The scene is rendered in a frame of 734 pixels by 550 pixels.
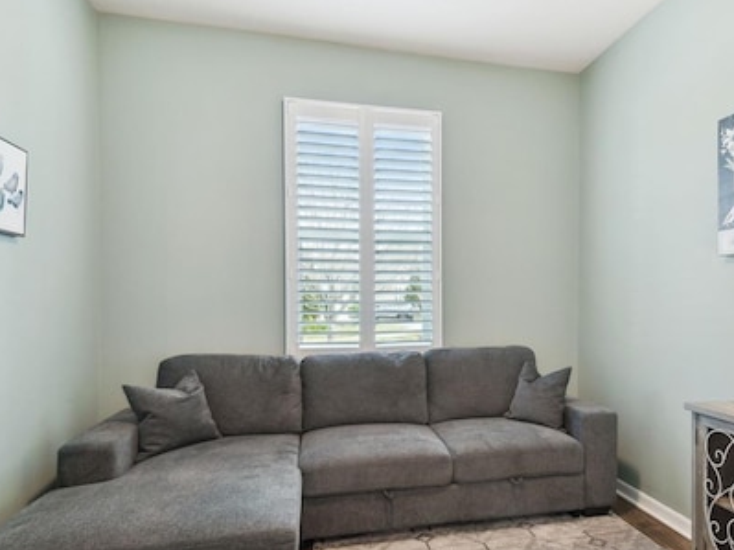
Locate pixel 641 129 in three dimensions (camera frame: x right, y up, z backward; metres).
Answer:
(1.67, 0.88, -3.05)

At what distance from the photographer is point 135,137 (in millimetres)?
3519

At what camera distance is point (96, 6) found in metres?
3.47

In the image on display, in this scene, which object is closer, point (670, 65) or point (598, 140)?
point (670, 65)

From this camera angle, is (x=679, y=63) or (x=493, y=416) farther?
(x=493, y=416)

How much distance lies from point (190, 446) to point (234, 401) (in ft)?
1.20

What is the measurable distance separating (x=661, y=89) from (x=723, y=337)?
4.82 feet

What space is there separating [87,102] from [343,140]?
1440mm

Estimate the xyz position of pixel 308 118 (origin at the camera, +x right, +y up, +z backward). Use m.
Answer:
(-0.35, 1.00, -3.61)

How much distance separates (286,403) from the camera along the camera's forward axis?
3.17 m

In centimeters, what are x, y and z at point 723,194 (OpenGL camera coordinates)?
(170, 39, -231)

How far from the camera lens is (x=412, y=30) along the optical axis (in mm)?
3397

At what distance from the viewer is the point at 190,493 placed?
210 cm

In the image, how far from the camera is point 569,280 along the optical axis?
3.73 m

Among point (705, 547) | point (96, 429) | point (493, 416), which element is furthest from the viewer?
point (493, 416)

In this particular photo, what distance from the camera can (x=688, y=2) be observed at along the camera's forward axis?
2650 millimetres

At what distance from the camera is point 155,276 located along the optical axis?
3.47 meters

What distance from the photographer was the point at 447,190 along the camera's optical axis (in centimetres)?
371

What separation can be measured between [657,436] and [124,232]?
340cm

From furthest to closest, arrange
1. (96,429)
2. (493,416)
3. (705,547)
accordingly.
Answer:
(493,416) > (96,429) > (705,547)

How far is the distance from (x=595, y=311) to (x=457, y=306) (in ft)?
3.19

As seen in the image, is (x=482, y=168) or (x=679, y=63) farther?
(x=482, y=168)

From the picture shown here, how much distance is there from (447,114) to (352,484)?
8.31 ft
